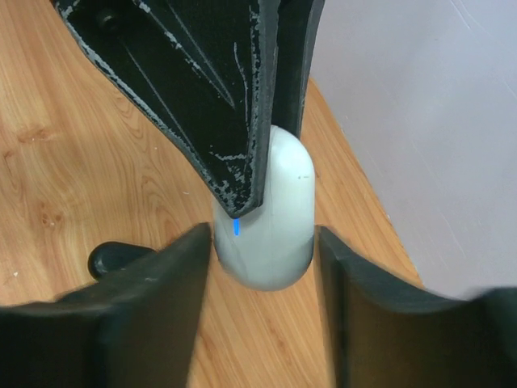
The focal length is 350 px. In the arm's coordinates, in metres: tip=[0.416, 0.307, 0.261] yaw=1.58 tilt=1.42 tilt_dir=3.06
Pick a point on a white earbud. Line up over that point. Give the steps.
White earbud: at (265, 240)
Where the gripper would land: (263, 233)
Offset right in the image ≈ -0.008 m
Offset up in the image ≈ -0.011 m
Image right, in the arm's axes = (cos(yaw), sin(yaw)) = (cos(1.58), sin(1.58)) = (-0.009, 1.000)
Image up, in the arm's axes = (-sin(yaw), cos(yaw)) = (-1.000, -0.009)
Move = offset right · image right + offset up · image up = -0.008 · (-0.009, 1.000) + (-0.011) · (-1.000, -0.009) = (0.011, -0.008) m
Goal = tip + move = (0.416, 0.307) + (0.011, -0.008) = (0.427, 0.299) m
Distance to move = √(0.011² + (-0.008)²) = 0.014 m
Already lined up (within 0.02 m)? 0.014 < 0.02, so yes
